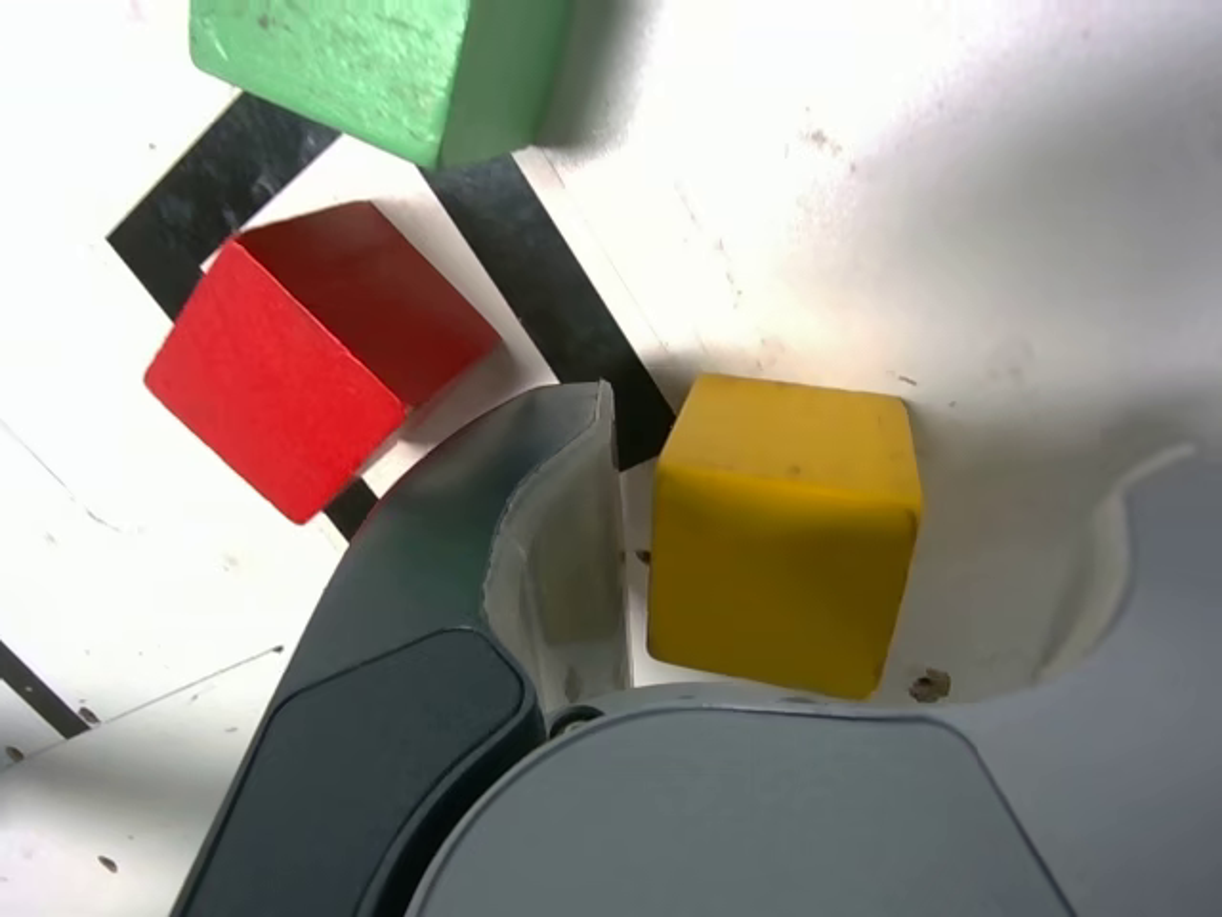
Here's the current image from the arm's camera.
How wide do my fingers need to spread to hold the yellow cube near (x=783, y=537)? Tell me briefly.
Just about 1.5 inches.

Determine the length of the yellow cube near (x=783, y=537). Answer in a sentence.
It measures roughly 2.2 inches.

How far is the yellow cube near (x=783, y=537) from me, looking through this camera? Tell me briefly.
Maybe 4.4 inches.

